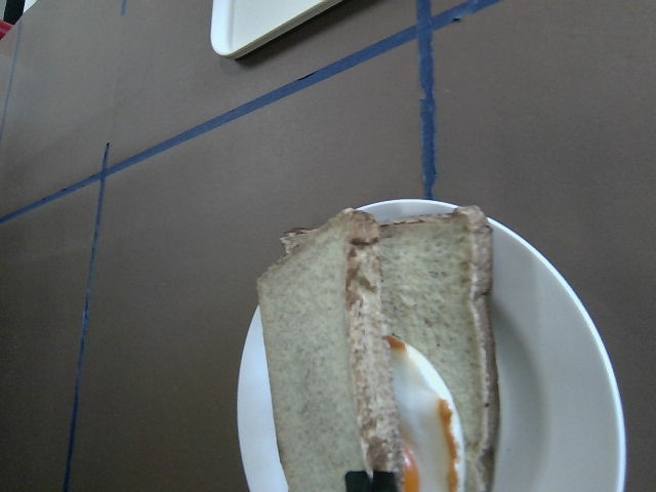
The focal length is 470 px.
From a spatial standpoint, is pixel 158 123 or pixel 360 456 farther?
pixel 158 123

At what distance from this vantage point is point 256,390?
0.28m

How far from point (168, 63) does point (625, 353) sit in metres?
0.47

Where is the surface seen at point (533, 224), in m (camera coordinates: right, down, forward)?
(0.098, -0.009, 0.228)

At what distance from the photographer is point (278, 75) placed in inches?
14.67

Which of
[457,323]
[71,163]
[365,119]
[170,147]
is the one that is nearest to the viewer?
[457,323]

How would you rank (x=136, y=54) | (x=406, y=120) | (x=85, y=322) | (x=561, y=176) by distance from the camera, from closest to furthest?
(x=561, y=176) < (x=406, y=120) < (x=85, y=322) < (x=136, y=54)

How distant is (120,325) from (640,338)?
1.370 ft

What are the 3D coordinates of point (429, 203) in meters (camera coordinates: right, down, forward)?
(0.047, -0.019, 0.223)

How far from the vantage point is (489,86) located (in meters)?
0.26

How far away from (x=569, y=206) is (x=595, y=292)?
0.135 ft

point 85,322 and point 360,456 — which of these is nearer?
point 360,456

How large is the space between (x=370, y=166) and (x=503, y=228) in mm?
116

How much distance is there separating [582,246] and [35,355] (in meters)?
0.59

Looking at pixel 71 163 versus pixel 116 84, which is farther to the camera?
pixel 71 163

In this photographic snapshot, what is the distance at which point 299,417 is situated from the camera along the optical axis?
0.657 ft

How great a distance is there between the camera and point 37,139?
27.58 inches

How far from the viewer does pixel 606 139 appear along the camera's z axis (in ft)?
0.71

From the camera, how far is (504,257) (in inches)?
7.89

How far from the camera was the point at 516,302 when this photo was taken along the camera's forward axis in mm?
198

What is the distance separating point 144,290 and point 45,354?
20.6 cm

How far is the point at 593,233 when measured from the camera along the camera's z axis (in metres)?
0.21

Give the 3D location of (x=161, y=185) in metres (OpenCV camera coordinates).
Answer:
(-0.160, -0.057, 0.452)
